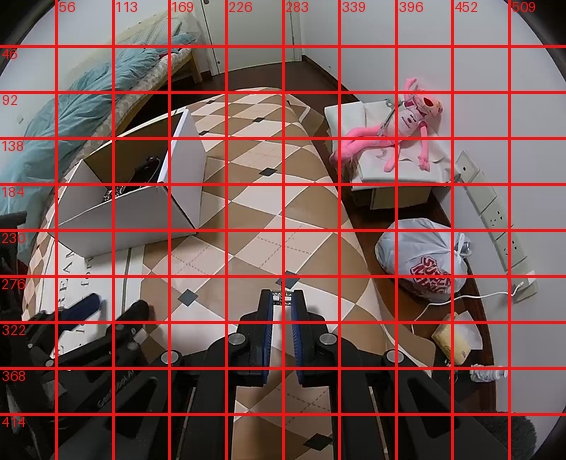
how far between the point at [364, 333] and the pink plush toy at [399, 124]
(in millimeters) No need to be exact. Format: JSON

{"answer_mm": 665}

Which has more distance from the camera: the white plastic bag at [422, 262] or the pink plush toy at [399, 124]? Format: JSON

{"answer": "pink plush toy"}

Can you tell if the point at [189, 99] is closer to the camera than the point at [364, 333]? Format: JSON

{"answer": false}

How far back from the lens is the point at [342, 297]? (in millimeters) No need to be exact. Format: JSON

{"answer_mm": 142}

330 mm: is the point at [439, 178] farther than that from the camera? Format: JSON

{"answer": true}

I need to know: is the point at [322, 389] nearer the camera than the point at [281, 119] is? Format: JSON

{"answer": true}

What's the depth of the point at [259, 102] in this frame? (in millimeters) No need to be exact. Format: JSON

{"answer_mm": 308}

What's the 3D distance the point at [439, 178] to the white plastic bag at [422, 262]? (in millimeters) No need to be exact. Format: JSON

{"answer_mm": 290}

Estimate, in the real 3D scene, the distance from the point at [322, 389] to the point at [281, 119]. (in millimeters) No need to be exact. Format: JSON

{"answer_mm": 307}

